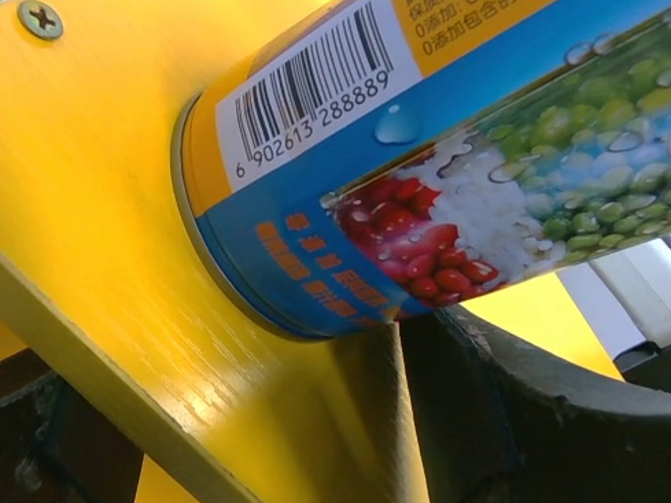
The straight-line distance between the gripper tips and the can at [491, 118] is 0.09 m.
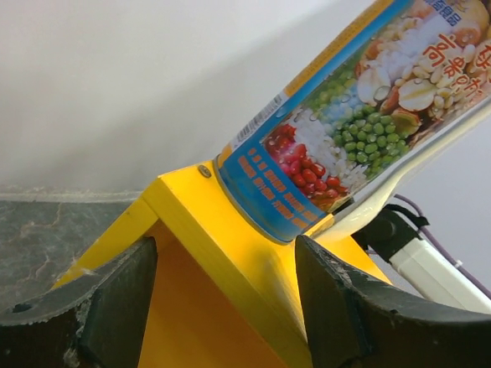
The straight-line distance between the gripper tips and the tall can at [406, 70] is 0.10 m.
